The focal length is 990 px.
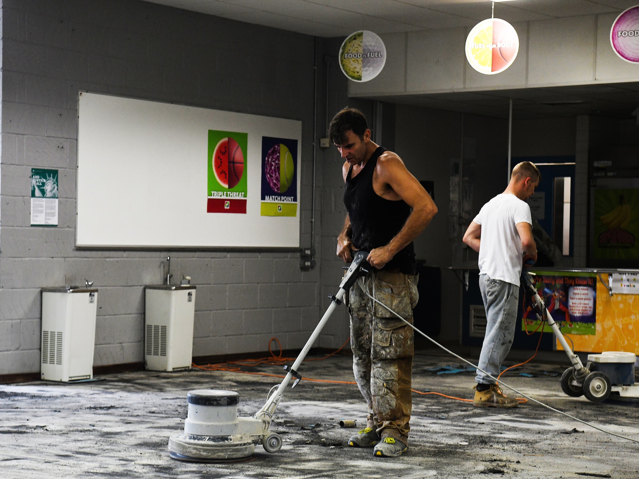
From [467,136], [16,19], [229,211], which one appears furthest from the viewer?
[467,136]

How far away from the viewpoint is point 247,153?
9695 millimetres

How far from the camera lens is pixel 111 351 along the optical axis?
852 centimetres

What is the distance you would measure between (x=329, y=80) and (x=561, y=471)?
6.41 meters

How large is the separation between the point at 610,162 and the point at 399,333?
727 centimetres

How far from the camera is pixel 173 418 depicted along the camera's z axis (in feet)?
20.4

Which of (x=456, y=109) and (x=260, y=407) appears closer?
(x=260, y=407)

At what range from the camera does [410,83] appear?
9841mm

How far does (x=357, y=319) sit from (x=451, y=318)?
19.5 ft

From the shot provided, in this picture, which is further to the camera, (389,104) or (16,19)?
(389,104)

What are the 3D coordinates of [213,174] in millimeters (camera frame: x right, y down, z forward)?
(-1006, -623, 9362)

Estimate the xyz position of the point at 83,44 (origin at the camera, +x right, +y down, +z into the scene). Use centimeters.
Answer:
(-199, -164, 827)

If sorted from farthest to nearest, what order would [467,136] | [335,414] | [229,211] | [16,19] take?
[467,136], [229,211], [16,19], [335,414]

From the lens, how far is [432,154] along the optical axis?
11033mm

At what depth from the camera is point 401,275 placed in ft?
16.7

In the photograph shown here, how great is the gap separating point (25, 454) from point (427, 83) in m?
5.99

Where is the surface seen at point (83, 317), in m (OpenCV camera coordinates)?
(-1.89, 0.63, 7.89)

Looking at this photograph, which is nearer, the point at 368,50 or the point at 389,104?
the point at 368,50

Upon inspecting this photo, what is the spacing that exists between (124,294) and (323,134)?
9.84 ft

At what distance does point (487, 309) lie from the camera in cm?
692

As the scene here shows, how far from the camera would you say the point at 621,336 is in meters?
9.37

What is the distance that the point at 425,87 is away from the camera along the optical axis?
9.74 meters

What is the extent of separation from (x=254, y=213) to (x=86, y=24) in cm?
252
